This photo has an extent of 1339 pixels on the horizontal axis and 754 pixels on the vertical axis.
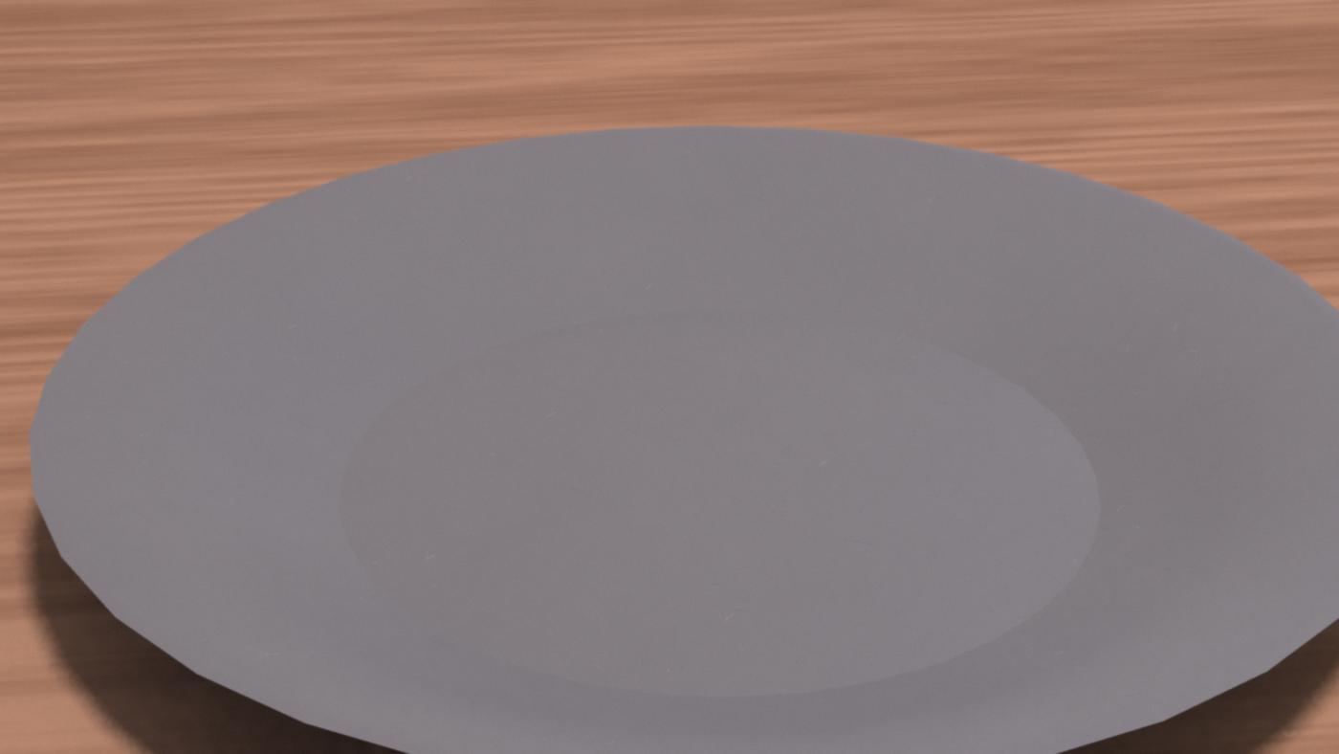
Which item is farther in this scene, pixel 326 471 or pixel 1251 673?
pixel 326 471

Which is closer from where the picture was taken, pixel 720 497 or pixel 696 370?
pixel 720 497

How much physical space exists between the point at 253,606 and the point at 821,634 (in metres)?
0.09

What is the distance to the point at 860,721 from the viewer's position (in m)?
0.33

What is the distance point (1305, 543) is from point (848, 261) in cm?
13.3

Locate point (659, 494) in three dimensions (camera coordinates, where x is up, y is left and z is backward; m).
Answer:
(-0.020, 0.002, -0.398)

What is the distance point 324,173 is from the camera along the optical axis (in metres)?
0.53

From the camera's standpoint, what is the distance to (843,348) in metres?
0.45

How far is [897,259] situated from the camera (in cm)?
46.5

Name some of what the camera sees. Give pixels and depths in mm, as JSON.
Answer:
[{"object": "plate", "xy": [708, 451], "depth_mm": 411}]

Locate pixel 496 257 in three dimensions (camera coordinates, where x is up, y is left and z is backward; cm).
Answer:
(2.3, 3.4, -46.4)

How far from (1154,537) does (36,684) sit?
174 millimetres

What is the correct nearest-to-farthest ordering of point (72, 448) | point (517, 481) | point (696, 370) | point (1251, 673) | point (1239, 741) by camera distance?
1. point (1251, 673)
2. point (1239, 741)
3. point (72, 448)
4. point (517, 481)
5. point (696, 370)

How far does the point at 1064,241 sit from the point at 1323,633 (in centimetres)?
11.3

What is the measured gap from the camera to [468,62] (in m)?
0.59

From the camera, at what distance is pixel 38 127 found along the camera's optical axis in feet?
1.82

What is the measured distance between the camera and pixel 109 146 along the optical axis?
544 mm

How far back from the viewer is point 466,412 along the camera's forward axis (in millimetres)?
423
